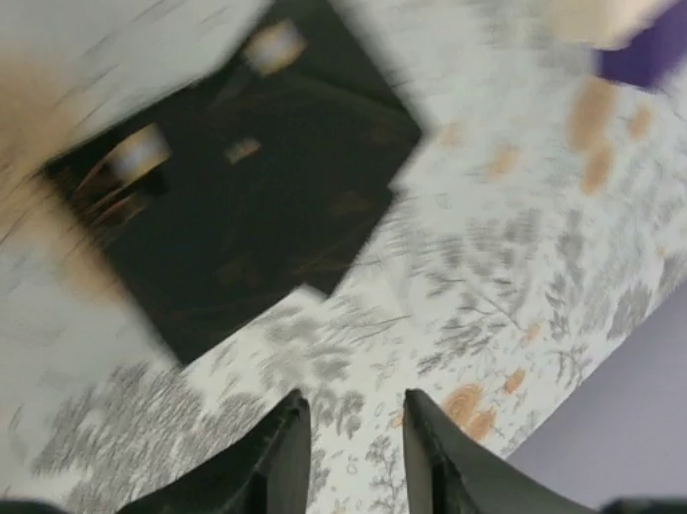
In the direction the gripper is pointing, how far off is the black card? The black card is 2.8 inches ahead.
is it lined up with the black card within 0.79 inches or not
Write 1 for yes and 0 for no. 0
